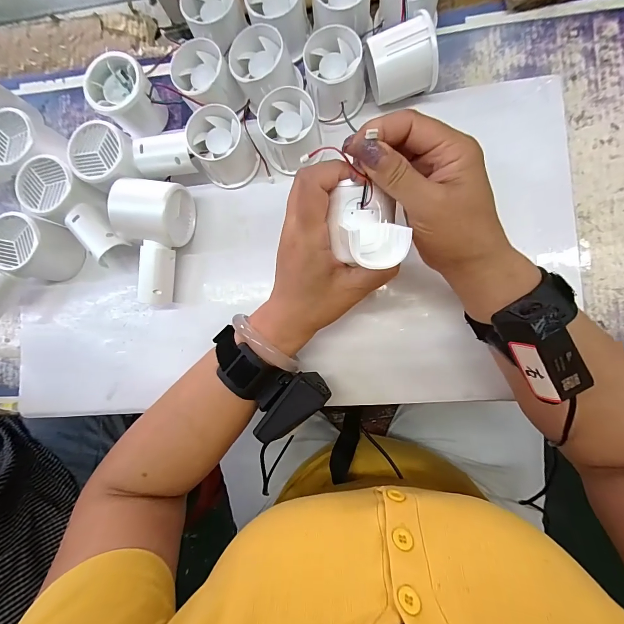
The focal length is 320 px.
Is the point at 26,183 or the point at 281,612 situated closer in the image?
the point at 281,612

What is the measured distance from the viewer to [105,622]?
17.5 centimetres

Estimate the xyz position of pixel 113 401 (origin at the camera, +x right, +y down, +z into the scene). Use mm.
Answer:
(-206, 93, 336)

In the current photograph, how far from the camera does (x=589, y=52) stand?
11.57 inches

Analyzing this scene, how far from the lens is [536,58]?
298 millimetres

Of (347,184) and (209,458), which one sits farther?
(209,458)

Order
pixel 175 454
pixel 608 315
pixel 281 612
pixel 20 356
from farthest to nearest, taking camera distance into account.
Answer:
pixel 20 356
pixel 608 315
pixel 175 454
pixel 281 612

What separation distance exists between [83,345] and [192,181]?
8.18 inches

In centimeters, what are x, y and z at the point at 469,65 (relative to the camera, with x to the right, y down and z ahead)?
(15.0, -23.4, 30.6)

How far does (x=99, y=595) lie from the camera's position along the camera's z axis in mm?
184

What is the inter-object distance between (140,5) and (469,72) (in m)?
0.359

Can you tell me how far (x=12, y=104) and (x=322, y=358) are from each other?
1.332ft

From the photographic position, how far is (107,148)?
294mm

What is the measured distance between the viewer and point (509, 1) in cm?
29.6

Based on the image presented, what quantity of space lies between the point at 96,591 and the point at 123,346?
20.8cm

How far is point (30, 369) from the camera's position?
0.347 m

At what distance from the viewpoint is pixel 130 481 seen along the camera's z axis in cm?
25.7

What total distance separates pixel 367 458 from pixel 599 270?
0.300 meters

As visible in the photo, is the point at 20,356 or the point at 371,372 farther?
the point at 20,356

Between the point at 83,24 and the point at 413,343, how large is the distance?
1.633ft

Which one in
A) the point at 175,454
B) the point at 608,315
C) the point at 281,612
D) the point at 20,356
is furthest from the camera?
the point at 20,356

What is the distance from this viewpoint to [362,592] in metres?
0.185

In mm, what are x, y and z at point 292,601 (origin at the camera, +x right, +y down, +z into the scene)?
(-11, 164, 183)
